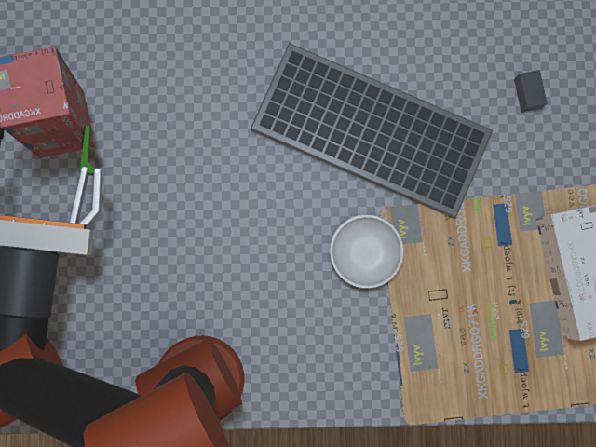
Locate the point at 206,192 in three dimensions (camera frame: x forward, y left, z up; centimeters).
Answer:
(108.5, 12.4, 4.2)

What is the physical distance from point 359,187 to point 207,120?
228mm

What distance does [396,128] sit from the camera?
1076mm

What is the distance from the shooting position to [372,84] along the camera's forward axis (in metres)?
1.081

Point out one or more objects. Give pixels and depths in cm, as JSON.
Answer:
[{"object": "bowl", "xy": [366, 251], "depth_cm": 107.1}, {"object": "keyboard", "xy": [372, 130], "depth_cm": 107.3}]

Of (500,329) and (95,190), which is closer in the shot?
(95,190)

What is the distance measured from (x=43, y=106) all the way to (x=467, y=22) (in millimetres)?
590

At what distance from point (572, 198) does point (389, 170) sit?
0.252m

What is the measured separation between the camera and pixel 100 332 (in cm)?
106.8

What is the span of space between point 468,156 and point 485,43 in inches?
6.54

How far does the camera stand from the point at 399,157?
3.509ft

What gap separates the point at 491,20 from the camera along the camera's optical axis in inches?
43.57

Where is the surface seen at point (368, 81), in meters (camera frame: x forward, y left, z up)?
(1.081, -0.095, 0.192)

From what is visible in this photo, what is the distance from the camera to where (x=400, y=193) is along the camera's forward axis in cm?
106.9

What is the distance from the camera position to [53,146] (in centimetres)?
96.9

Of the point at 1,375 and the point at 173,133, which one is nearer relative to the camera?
the point at 1,375

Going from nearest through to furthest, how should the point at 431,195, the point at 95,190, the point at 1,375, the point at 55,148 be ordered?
the point at 1,375 → the point at 95,190 → the point at 55,148 → the point at 431,195

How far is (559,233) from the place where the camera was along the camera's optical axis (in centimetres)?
101.3
